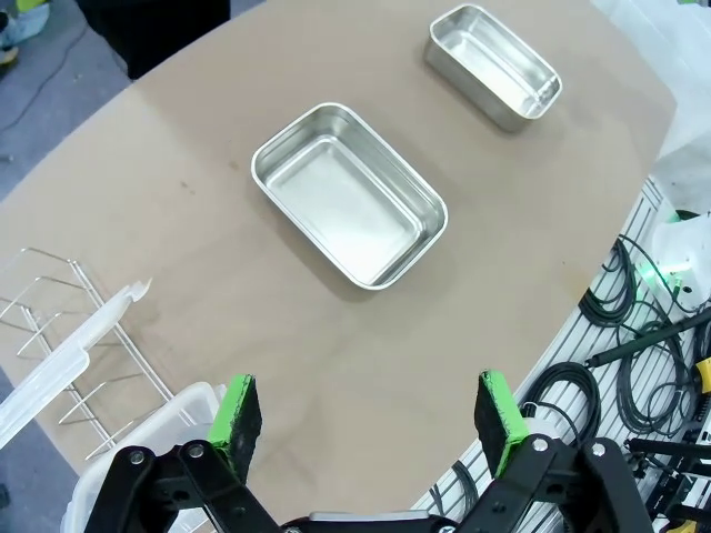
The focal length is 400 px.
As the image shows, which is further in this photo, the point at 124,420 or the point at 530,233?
the point at 530,233

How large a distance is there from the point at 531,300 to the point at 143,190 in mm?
471

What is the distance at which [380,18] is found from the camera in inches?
19.74

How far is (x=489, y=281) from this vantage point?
17.75 inches

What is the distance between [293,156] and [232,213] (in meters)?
0.095

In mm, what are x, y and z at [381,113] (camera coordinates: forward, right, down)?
(469, 33, -190)

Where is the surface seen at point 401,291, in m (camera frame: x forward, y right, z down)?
(0.430, 0.051, 0.024)

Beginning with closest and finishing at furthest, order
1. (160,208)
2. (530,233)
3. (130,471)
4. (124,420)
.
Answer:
(130,471), (124,420), (160,208), (530,233)

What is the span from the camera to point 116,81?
1307 mm

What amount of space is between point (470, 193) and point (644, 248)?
1.665 feet

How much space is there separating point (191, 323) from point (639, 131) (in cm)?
76.0

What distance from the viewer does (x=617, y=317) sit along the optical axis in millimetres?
635

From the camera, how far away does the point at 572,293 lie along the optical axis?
0.471 m

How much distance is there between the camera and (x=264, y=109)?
444 mm

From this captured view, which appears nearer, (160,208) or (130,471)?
(130,471)

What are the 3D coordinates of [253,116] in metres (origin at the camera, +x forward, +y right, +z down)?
(0.440, -0.118, -0.180)

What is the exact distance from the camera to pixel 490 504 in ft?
0.238

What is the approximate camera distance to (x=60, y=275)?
36.9cm

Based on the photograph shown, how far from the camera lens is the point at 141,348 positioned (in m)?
0.373

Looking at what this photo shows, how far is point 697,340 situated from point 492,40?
782 mm

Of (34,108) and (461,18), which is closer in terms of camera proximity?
(461,18)

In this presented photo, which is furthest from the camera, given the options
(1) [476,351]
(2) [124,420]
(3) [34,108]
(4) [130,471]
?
(3) [34,108]

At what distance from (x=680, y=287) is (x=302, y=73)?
2.653ft
